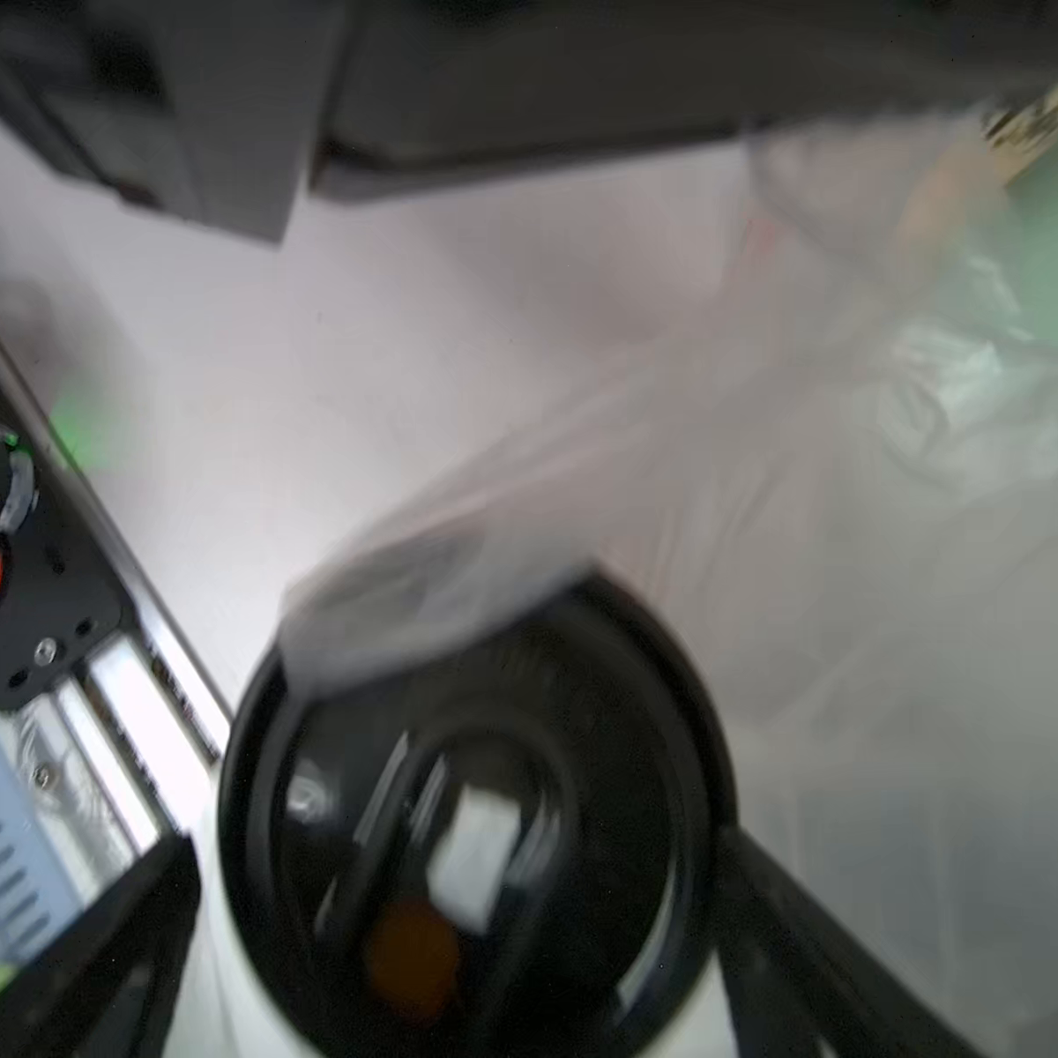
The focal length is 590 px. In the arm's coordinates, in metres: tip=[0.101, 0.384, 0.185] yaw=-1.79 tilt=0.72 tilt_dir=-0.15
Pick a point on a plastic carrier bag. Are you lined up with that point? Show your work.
Plastic carrier bag: at (877, 494)
Going straight down, the gripper lands at: (478, 753)
Gap right in the image ≈ 0.193 m
Gap up in the image ≈ 0.113 m
Image right, in the arm's axes = (cos(yaw), sin(yaw)) = (cos(-1.79), sin(-1.79)) = (-0.217, -0.976)
Image up, in the arm's axes = (-sin(yaw), cos(yaw)) = (0.976, -0.217)
Move = gap right × image right + gap up × image up = 0.193 × (-0.217, -0.976) + 0.113 × (0.976, -0.217) = (0.068, -0.213) m
Target = tip + move = (0.101, 0.384) + (0.068, -0.213) = (0.169, 0.171) m
Length of the move = √(0.068² + (-0.213)²) = 0.224 m
Lined up (within 0.02 m)? 0.224 ≥ 0.02, so no
